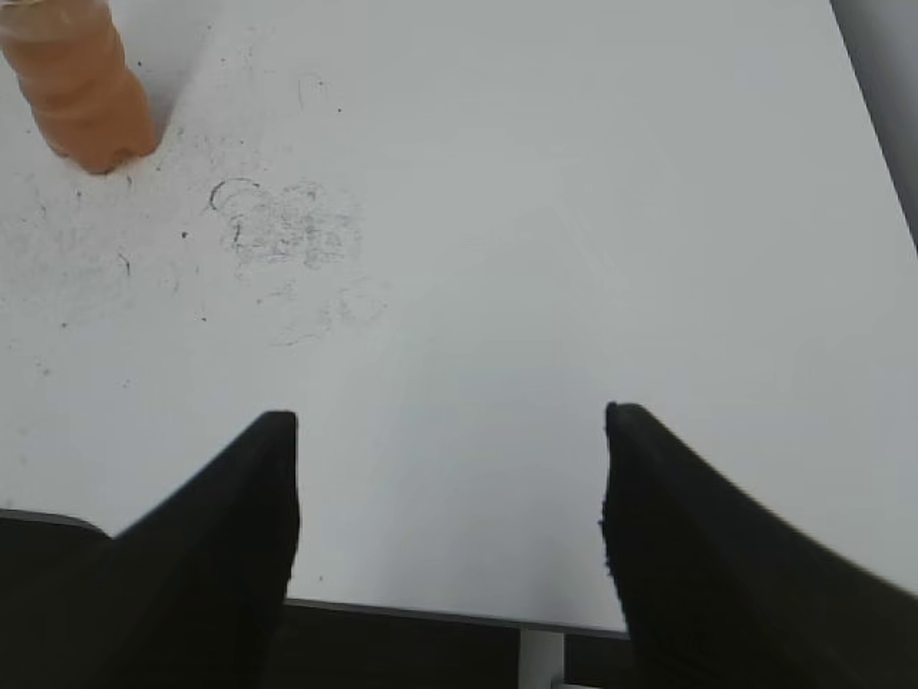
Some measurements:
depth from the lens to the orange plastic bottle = 33.9 centimetres.
